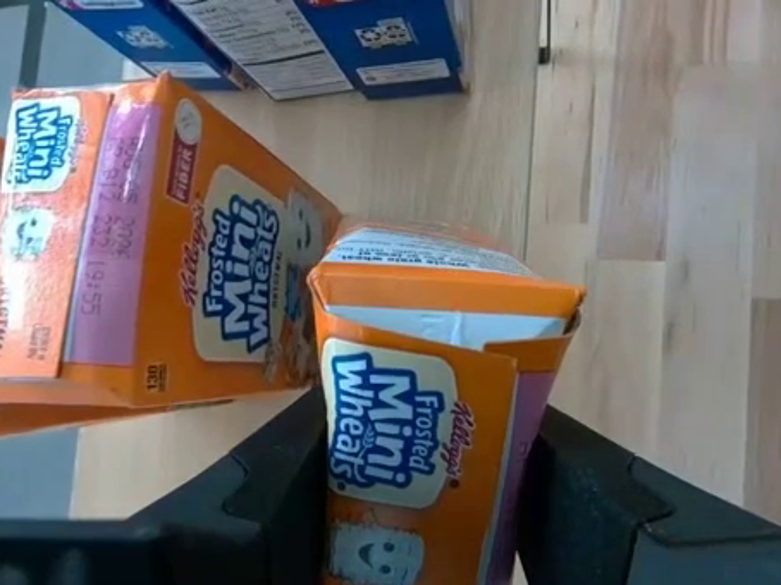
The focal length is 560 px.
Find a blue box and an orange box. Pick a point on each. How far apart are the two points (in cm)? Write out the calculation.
Blue box: pixel (394, 40), depth ≈ 18.3 cm
Orange box: pixel (166, 229), depth ≈ 11.9 cm
Gap across the image ≈ 8.9 cm
Depth gap = 18.3 − 11.9 = 6.4 cm
Total distance = √(gap across the image² + depth gap²) = √(8.9² + 6.4²) = 11.0 cm
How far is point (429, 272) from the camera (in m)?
0.07
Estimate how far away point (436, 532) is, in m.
0.08
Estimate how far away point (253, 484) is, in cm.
6.6
